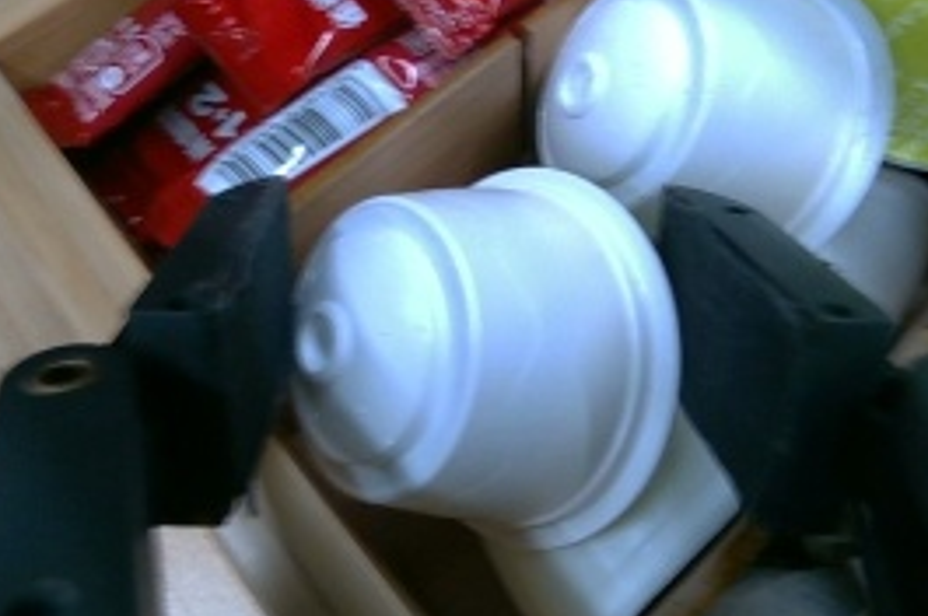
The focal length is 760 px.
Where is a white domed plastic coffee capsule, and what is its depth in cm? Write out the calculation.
Pixel: (719, 82)
Edges: (552, 80), (890, 118)
Span in the image = sqrt((890 - 552)^2 + (118 - 80)^2) = 340 px
Real span: about 4.7 cm
Distance from the camera = focal length * real span / span in the image = 760 * 4.7 / 340 = 10.5 cm
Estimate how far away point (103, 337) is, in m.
0.097
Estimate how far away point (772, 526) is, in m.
0.073
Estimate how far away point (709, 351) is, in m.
0.081
